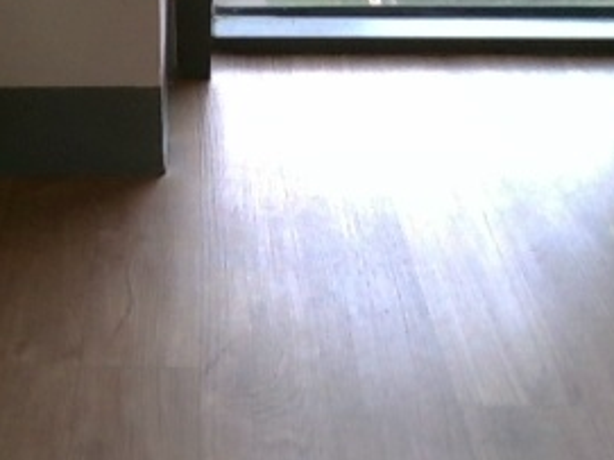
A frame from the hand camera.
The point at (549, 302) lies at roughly 37.2 inches from the camera.
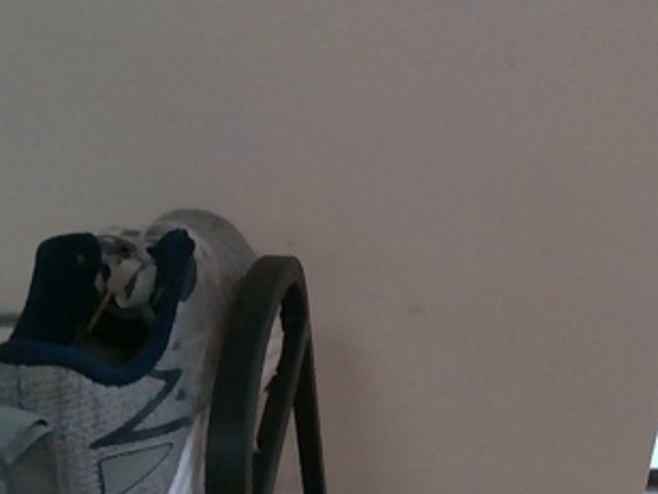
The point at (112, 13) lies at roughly 17.8 inches from the camera.
